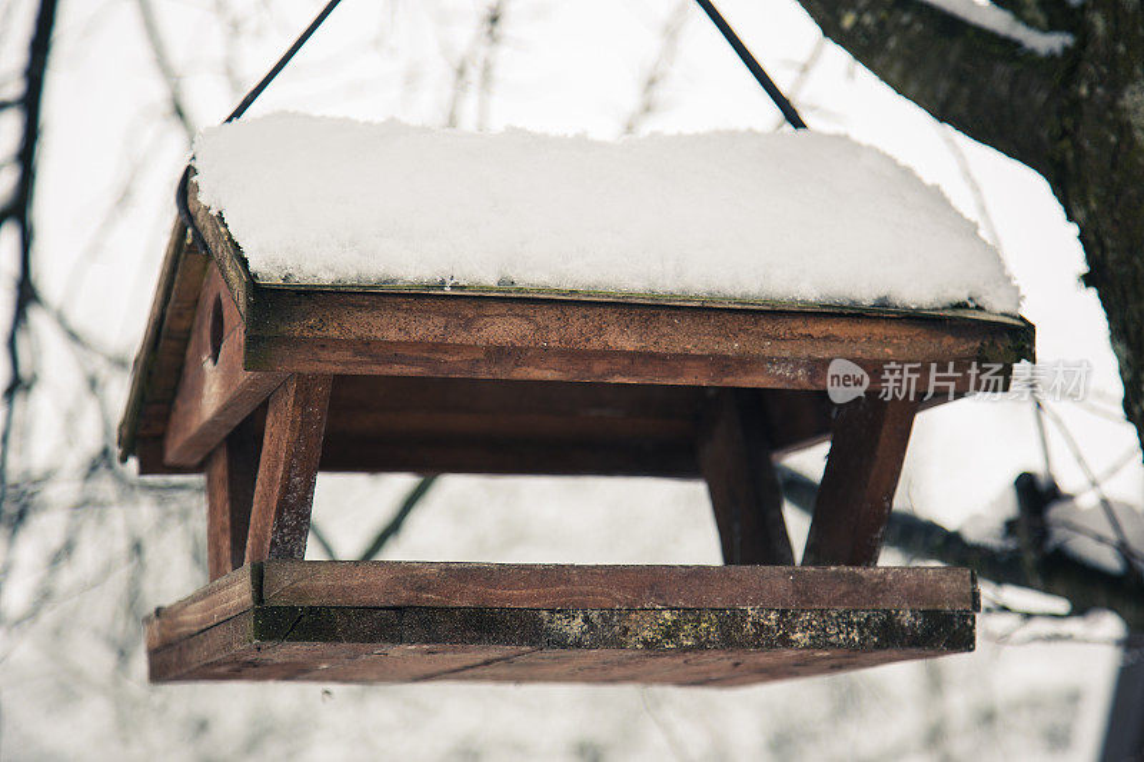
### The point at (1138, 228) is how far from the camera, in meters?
0.566

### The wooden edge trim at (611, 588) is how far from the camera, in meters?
0.616

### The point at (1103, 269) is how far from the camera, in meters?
0.580

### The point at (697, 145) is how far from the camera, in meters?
0.686

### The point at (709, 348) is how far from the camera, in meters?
0.602

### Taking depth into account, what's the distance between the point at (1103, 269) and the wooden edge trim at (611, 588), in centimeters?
21.4

